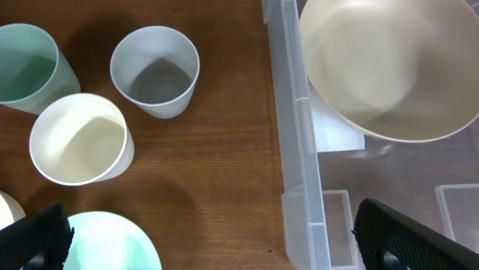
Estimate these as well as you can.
Tell me how far the end effector's fingertips are from the green cup near <18, 73>. (in m)
Straight-line range from the fingertips to the green cup near <18, 73>: 0.305 meters.
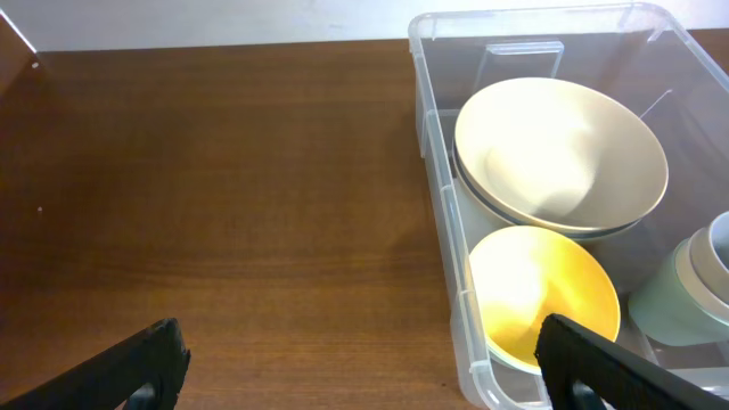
Tell me how far the end effector's fingertips are from the yellow bowl near <540, 278>. (in m)
Straight-line range from the fingertips to the yellow bowl near <540, 278>: 0.300 meters.
